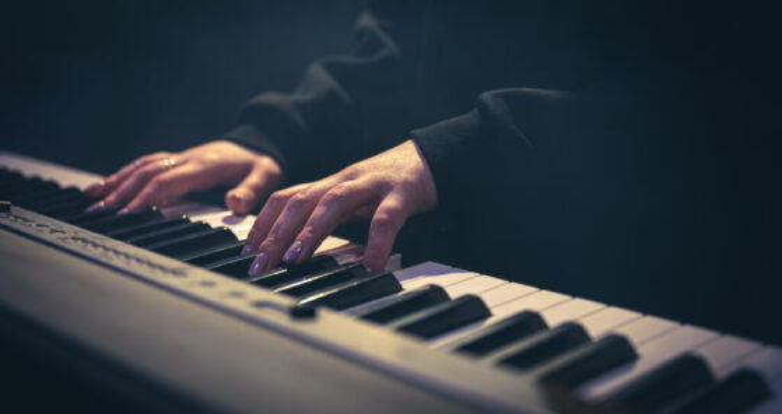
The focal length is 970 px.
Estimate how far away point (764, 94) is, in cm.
97.2
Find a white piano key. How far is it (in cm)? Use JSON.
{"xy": [648, 360], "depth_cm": 70.2}
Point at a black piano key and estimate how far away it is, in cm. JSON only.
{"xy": [588, 362], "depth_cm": 68.8}
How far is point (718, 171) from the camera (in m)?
1.00
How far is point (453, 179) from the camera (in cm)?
99.0
